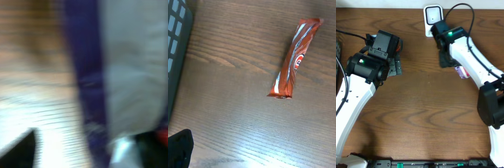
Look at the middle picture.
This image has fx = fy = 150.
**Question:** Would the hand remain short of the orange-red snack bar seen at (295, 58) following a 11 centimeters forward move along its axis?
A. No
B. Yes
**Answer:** B.

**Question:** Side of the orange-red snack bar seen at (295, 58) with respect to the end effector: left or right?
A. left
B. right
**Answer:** B.

